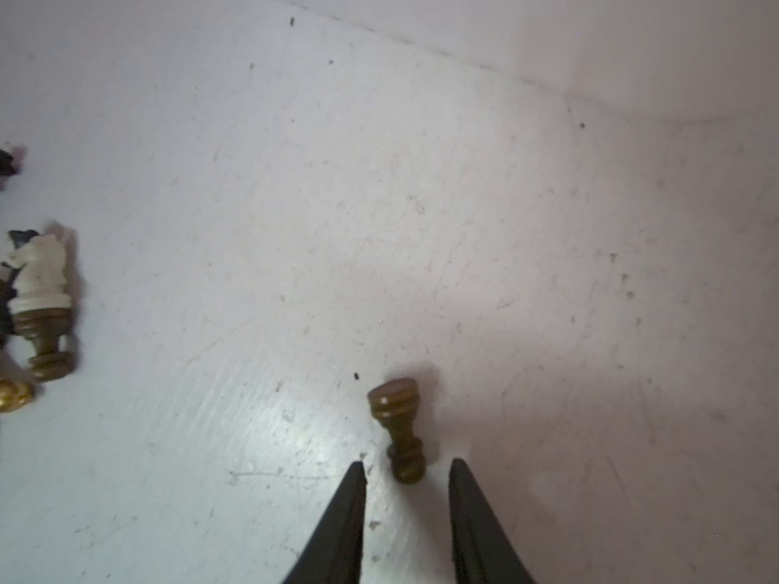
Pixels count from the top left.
> How big is the sideways gap from the hand to the bronze pawn @ column 401, row 430, and which way (centimetres)?
Left by 0.3 cm.
> How far ahead along the tool axis is the bronze pawn @ column 401, row 430 from the TCP (centimetres)?
Approximately 0.9 cm.
